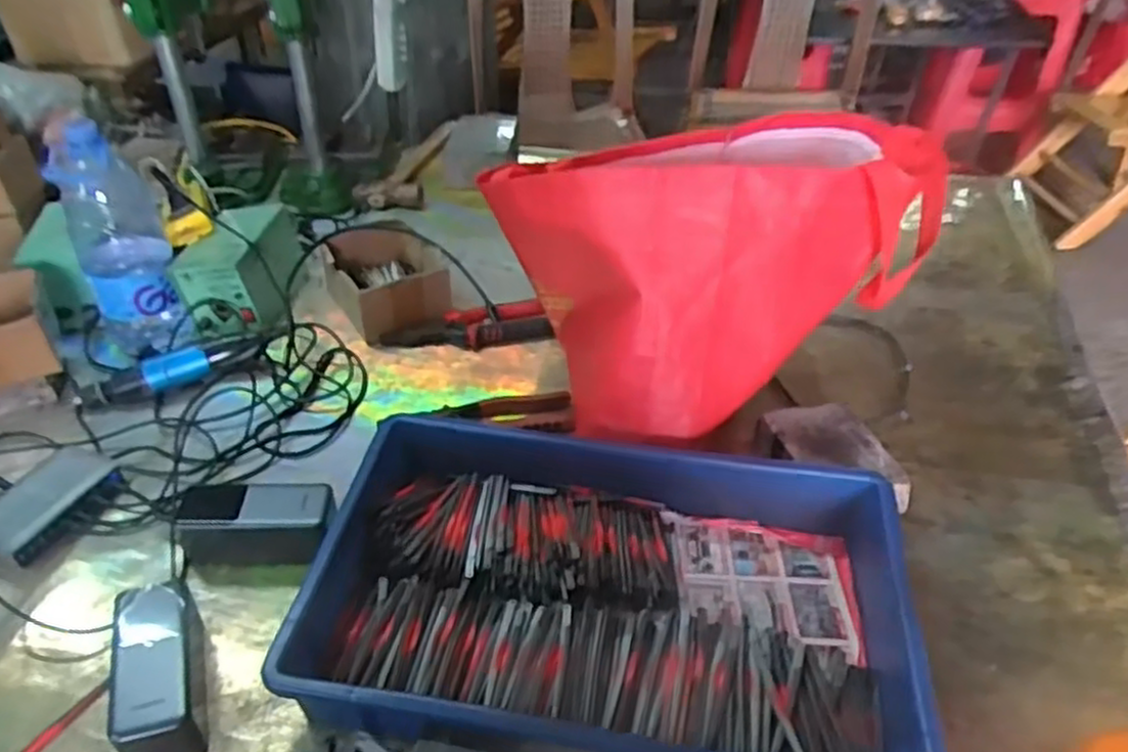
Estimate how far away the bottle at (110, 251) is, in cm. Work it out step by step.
Endpoints: (75, 118), (160, 352)
Actual span ≈ 27.2 cm
Span in pixels = sqrt((160 - 75)^2 + (352 - 118)^2) = 249 px
Focal length ≈ 770 px
Depth = focal length * actual span / span in pixels = 770 * 27.2 / 249 = 84.1 cm
